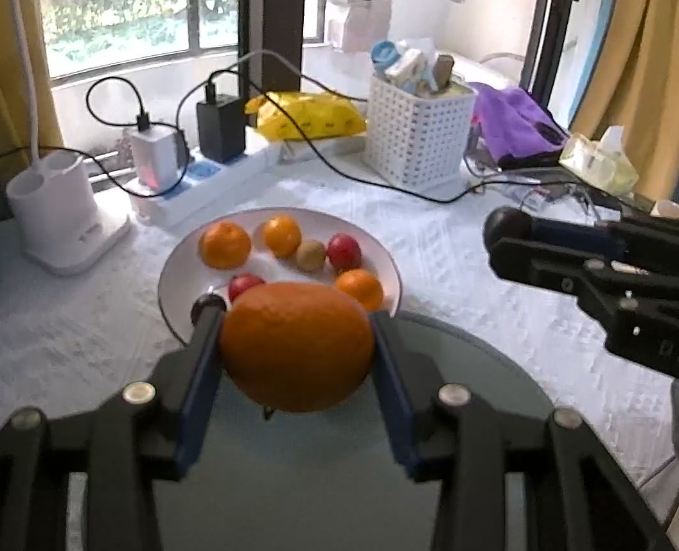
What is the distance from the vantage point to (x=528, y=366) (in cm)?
28.2

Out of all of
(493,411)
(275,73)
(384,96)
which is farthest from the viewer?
(275,73)

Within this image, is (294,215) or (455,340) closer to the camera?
(455,340)

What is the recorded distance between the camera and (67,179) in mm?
289

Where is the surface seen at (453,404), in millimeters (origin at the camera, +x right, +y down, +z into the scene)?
(25, 28, 80)

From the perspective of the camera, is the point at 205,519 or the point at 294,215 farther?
the point at 294,215

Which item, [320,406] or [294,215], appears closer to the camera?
[320,406]

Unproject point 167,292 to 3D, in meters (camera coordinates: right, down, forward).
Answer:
(-0.122, 0.014, 0.263)

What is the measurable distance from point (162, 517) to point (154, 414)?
15.9 centimetres

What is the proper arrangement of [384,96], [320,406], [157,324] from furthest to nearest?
1. [384,96]
2. [157,324]
3. [320,406]

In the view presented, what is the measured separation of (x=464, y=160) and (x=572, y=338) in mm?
267

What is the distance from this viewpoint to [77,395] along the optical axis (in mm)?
216

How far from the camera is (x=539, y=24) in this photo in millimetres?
794

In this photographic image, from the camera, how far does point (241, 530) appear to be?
17.9 centimetres

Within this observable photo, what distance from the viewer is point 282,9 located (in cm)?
40.9

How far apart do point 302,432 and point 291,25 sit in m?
0.464

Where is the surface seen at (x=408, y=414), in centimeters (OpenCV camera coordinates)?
(1.5, 2.9, 7.9)

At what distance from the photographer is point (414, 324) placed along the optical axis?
0.301 metres

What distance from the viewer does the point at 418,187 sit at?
43.4cm

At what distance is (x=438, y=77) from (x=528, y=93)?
73.9 cm

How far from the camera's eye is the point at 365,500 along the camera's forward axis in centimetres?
20.2

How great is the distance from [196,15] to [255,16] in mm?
127

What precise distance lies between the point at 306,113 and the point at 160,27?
11.09 inches
